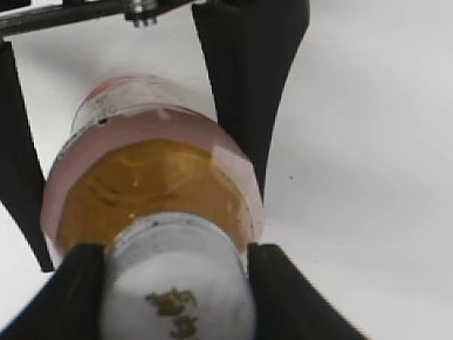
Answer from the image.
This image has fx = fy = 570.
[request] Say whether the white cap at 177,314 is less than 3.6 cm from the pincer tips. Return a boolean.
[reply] True
